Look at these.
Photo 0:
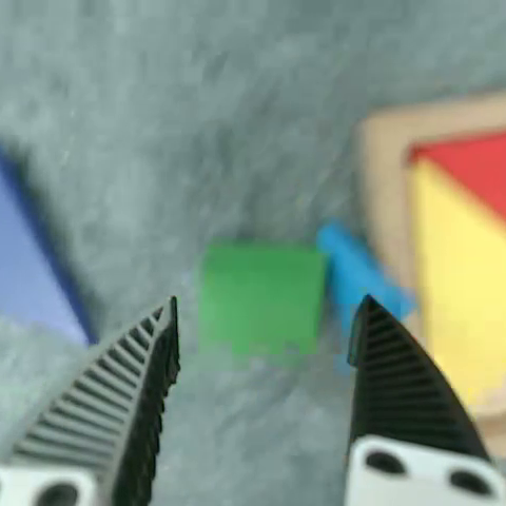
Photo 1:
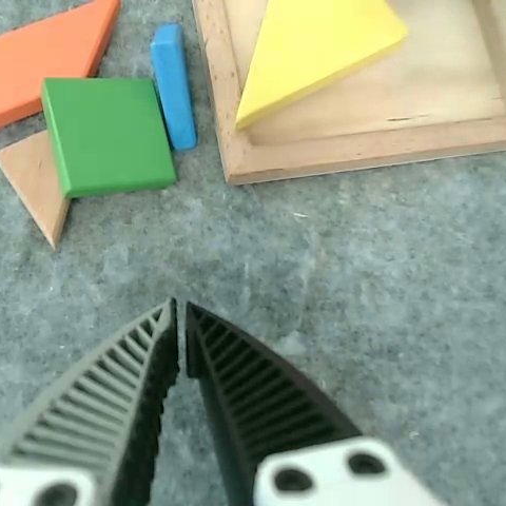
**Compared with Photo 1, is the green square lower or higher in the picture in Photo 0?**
lower

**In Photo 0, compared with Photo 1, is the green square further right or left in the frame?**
right

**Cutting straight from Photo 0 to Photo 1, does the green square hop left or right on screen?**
left

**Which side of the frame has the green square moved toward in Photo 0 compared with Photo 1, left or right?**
right

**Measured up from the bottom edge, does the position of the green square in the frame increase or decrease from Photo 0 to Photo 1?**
increase

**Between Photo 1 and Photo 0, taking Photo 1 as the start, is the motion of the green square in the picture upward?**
no

